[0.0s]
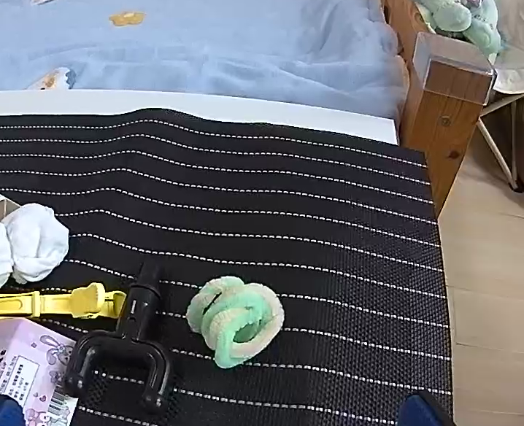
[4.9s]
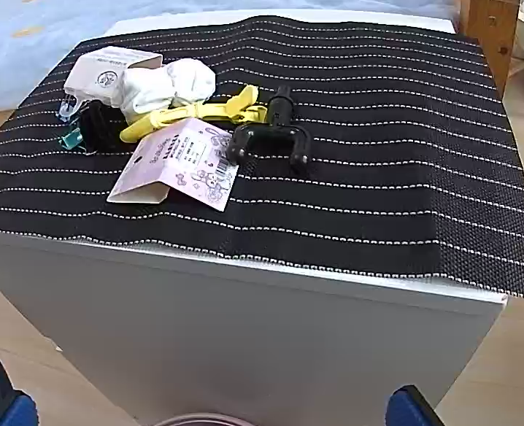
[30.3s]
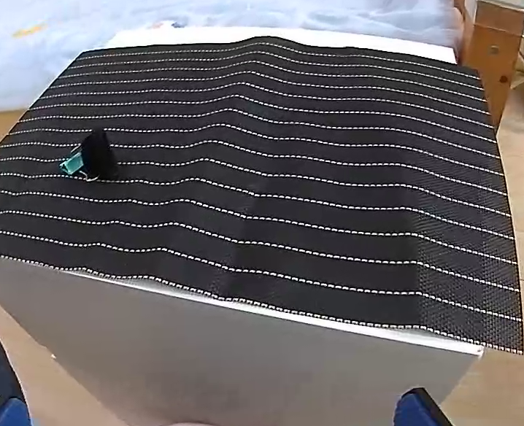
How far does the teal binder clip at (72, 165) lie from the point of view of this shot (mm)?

321 millimeters.

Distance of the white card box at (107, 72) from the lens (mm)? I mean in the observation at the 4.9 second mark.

313 millimeters.

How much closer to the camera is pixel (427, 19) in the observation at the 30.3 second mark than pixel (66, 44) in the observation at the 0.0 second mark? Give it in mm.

110 millimeters.

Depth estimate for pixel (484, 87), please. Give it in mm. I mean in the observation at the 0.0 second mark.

343 millimeters.

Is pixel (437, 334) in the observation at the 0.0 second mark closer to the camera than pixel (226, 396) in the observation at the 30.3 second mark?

Yes.

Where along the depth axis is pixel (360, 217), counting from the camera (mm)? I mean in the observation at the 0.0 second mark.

283 millimeters.

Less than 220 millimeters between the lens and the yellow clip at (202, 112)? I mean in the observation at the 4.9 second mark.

No.

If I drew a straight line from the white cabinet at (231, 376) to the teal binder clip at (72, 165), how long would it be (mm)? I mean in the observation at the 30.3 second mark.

204 millimeters.

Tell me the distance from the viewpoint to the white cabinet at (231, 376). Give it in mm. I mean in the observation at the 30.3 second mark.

328 millimeters.

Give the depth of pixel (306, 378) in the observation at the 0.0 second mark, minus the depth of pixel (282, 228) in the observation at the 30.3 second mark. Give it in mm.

-71 millimeters.

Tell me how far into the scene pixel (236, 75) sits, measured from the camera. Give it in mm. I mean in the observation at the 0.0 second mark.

474 millimeters.

